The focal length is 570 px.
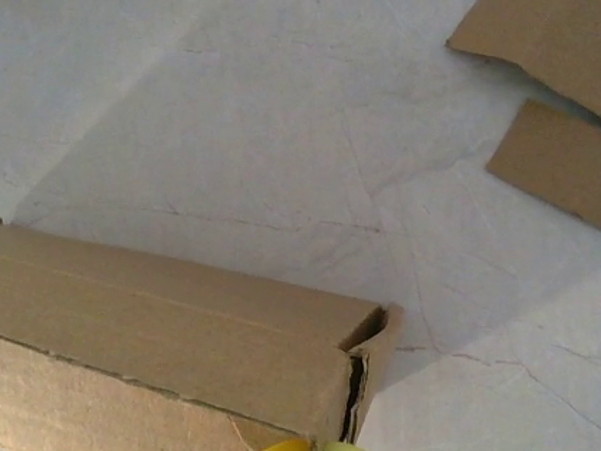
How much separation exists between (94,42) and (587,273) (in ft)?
0.851

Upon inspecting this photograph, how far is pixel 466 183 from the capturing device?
247 mm

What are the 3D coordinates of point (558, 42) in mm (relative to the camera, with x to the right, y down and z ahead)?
(103, -73, 229)

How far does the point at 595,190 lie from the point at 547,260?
3.4cm

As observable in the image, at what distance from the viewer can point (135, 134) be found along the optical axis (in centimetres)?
28.2

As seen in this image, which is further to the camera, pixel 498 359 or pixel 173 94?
pixel 173 94

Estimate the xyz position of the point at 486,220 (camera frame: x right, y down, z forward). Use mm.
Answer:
(80, -2, 243)

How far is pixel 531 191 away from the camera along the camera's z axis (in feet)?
0.784

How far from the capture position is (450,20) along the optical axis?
259 millimetres

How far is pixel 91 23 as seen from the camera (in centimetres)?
29.7

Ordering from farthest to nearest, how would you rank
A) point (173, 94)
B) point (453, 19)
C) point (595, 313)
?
1. point (173, 94)
2. point (453, 19)
3. point (595, 313)

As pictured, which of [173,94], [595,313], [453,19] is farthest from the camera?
[173,94]

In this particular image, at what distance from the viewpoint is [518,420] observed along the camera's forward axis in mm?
228

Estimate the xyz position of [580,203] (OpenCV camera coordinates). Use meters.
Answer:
(0.116, -0.009, 0.232)

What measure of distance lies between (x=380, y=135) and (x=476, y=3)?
0.237 ft

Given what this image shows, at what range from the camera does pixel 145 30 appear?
290 mm

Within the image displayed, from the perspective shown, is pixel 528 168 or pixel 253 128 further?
pixel 253 128

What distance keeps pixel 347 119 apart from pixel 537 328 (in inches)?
4.85

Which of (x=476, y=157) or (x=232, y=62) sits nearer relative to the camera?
(x=476, y=157)

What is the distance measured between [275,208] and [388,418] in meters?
0.106

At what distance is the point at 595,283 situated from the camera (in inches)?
9.06

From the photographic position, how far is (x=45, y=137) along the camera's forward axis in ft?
0.960

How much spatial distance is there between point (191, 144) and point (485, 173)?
13.7cm
